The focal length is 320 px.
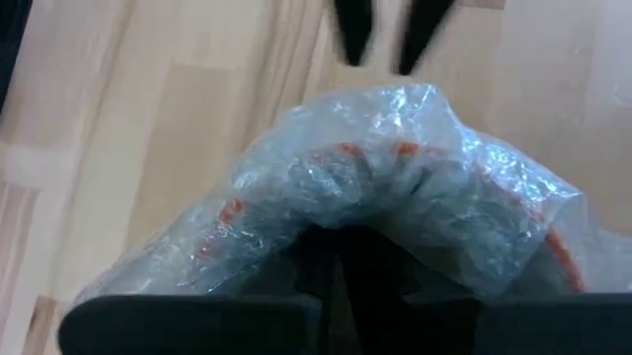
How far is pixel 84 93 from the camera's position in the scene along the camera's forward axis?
0.10 m

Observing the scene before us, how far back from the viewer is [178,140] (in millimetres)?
96

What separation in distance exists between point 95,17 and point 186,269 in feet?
0.27

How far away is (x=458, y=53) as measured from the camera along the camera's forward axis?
0.09m

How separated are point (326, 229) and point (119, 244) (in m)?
0.07

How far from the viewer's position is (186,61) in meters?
0.10

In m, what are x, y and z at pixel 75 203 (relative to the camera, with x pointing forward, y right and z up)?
(0.101, -0.077, -0.008)

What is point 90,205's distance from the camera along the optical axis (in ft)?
0.33

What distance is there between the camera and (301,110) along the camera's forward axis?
0.299 feet

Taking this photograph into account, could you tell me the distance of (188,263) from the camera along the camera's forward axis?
0.09m

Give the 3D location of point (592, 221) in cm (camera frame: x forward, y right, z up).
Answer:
(8.3, 7.2, -1.1)

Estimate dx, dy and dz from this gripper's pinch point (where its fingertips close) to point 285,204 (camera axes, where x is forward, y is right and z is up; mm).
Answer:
(-22, -19, 12)

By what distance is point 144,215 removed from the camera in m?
0.10

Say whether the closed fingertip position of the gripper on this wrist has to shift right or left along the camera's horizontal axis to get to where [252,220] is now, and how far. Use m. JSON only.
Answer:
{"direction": "left", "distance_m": 0.028}

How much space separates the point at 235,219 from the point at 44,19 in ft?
0.29

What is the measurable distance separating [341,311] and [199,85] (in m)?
0.08

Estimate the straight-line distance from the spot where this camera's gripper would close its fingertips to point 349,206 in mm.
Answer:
24

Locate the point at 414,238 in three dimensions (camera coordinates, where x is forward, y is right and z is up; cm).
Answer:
(9.2, 2.8, -1.7)

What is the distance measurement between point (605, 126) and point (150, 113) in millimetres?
127

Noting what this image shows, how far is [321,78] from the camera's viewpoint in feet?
0.30

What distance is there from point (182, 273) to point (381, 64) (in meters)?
0.08
